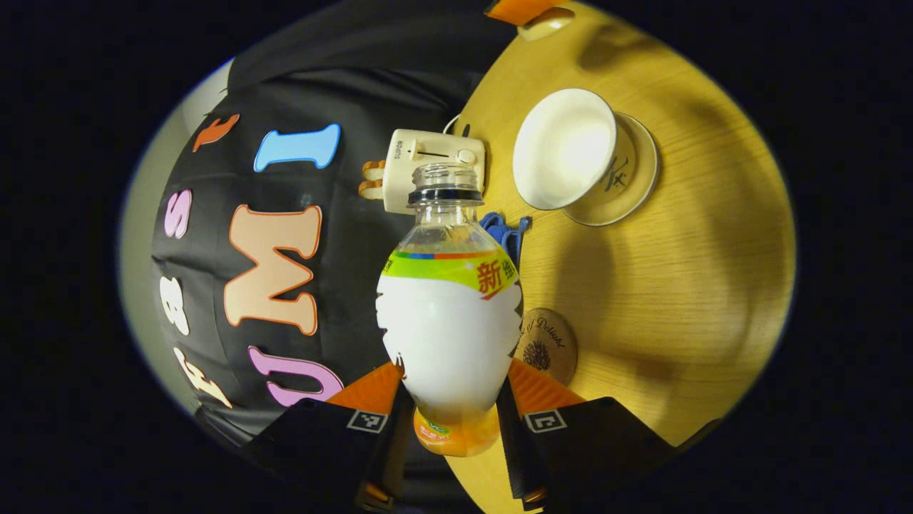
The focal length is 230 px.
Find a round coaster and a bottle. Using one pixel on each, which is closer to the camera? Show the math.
Round coaster: pixel (546, 347), depth ≈ 18.4 cm
Bottle: pixel (448, 284), depth ≈ 7.8 cm
Depths: 7.8 < 18.4
Closer to the camera: bottle
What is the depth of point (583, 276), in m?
0.16
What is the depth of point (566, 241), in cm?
18.6
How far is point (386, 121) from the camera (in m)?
0.63
